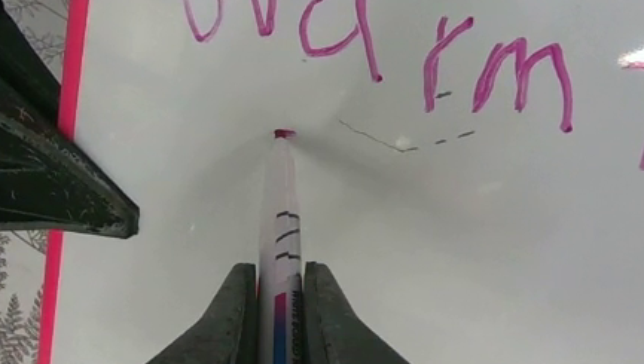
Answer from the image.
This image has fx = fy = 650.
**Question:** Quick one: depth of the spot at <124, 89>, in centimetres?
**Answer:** About 20.0cm

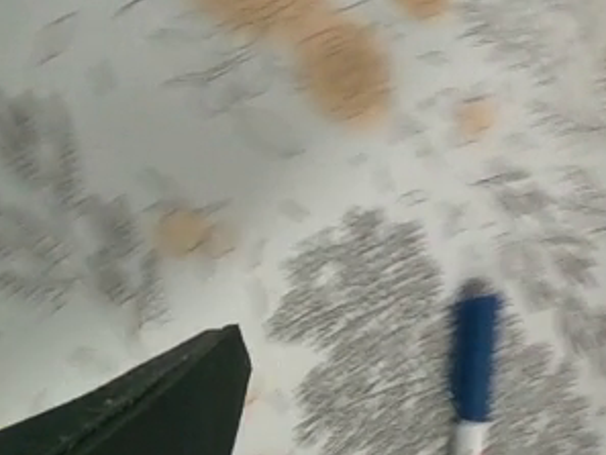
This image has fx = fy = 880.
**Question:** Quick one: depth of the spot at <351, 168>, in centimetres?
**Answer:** About 26.3cm

